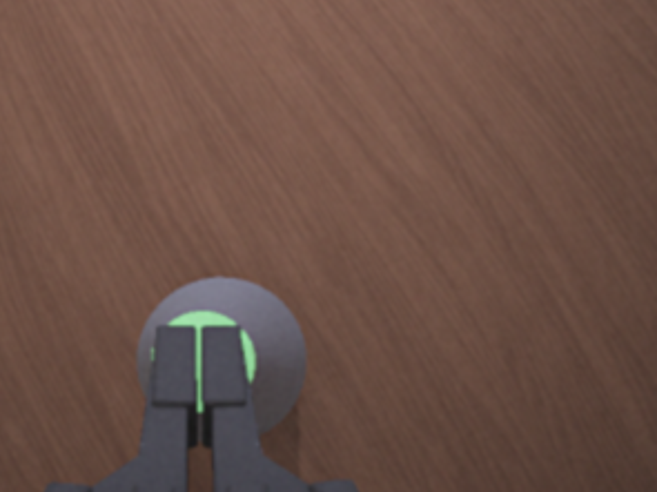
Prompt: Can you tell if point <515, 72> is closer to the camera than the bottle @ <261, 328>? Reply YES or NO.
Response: NO

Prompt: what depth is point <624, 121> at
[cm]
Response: 42.5 cm

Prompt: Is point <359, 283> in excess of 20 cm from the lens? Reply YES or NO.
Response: YES

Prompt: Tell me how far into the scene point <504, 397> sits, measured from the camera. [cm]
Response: 38.0 cm

